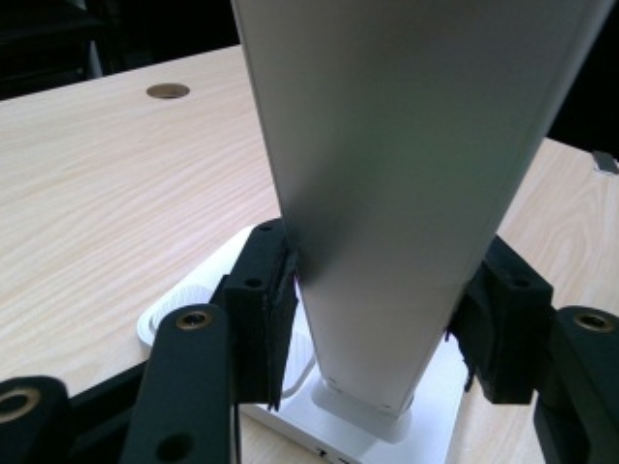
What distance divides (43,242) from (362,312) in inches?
10.82

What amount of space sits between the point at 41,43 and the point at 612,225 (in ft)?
4.74

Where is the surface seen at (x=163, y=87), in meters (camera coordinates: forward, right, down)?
(0.518, -0.177, -0.175)

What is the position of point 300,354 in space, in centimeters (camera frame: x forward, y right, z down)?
(21.8, -0.4, 6.4)

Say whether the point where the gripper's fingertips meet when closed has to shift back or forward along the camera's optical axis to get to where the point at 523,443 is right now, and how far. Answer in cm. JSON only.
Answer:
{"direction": "forward", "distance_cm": 9.3}

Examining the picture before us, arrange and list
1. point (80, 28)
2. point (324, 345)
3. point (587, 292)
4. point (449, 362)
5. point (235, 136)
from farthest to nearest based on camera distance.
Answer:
point (80, 28) → point (235, 136) → point (587, 292) → point (449, 362) → point (324, 345)

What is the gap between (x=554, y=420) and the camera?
0.07m

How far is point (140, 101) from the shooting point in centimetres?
48.2

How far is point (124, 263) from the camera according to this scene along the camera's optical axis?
0.28 m

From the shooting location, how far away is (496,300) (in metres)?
0.08

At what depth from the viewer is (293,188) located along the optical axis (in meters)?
0.08

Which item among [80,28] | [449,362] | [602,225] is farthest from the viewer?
[80,28]

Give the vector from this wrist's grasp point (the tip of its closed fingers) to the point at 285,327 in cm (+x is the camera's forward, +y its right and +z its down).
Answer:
(-2.0, -2.2, 1.5)

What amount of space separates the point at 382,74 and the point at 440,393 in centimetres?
19.6

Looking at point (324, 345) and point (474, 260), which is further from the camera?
point (324, 345)

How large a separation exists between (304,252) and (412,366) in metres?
0.06

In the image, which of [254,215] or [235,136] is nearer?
[254,215]

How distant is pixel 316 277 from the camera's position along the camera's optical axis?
9.8 centimetres

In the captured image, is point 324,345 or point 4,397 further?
point 324,345

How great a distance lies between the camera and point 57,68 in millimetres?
1750

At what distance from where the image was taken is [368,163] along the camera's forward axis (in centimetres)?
6.5

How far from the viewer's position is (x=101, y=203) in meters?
0.33

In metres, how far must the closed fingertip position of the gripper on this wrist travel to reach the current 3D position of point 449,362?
0.14

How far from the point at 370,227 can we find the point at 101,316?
0.22 metres

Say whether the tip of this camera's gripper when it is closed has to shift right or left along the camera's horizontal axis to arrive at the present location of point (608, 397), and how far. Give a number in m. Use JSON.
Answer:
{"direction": "right", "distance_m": 0.022}

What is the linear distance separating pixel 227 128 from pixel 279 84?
406 mm

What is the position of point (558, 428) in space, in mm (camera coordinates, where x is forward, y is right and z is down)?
(68, 42, 33)
